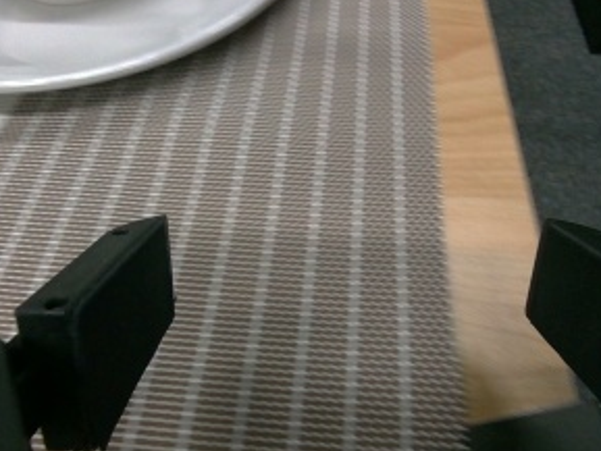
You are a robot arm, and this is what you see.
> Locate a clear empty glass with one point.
I don't see any clear empty glass in this image.
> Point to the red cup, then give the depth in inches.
I can't find the red cup in this picture.
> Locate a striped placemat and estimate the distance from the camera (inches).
[279, 244], 5 inches
